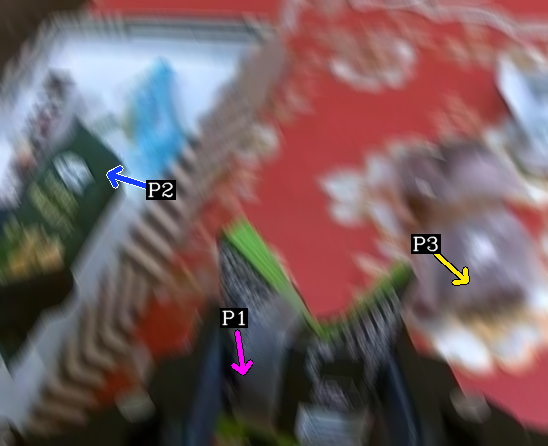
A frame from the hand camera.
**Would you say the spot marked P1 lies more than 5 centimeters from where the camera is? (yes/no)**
yes

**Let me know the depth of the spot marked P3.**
~15.2 centimeters

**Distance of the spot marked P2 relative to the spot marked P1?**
~9.8 centimeters

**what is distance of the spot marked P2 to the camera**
~16.8 centimeters

